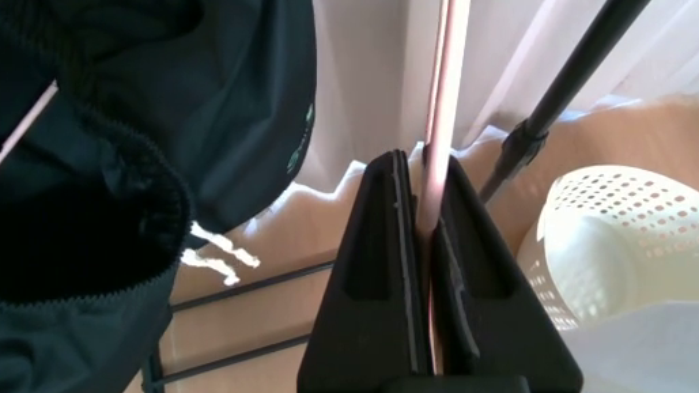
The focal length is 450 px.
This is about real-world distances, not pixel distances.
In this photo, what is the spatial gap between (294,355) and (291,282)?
182 millimetres

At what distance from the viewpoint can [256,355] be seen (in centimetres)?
114.0

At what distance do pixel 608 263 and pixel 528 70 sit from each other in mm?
567

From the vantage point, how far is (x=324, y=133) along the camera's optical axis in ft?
3.03

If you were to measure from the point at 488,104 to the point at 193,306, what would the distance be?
0.89 meters

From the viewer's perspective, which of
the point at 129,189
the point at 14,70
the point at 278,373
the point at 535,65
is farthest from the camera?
the point at 278,373

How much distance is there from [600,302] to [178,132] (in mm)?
1117

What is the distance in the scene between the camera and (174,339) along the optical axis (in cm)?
116.5

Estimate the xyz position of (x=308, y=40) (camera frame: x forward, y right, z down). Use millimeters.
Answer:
(432, -40, -152)

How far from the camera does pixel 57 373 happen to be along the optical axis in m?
0.30

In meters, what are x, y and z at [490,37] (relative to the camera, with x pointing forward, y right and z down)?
(0.765, 0.247, -0.281)

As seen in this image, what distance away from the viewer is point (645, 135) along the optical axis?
128.7 centimetres

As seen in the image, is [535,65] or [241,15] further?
[535,65]

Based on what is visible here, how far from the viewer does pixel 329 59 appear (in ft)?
2.46

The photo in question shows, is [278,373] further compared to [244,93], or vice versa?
[278,373]

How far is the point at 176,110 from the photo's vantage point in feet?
1.03

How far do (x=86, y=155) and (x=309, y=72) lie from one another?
0.23 meters

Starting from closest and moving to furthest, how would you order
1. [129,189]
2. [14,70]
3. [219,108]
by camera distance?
1. [14,70]
2. [129,189]
3. [219,108]

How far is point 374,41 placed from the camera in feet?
2.26

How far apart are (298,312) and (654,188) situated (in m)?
0.89

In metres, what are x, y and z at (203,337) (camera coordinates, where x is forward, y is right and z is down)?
(1.165, -0.368, 0.356)

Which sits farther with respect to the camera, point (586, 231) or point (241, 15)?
point (586, 231)

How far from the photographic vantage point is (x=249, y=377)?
1.13m
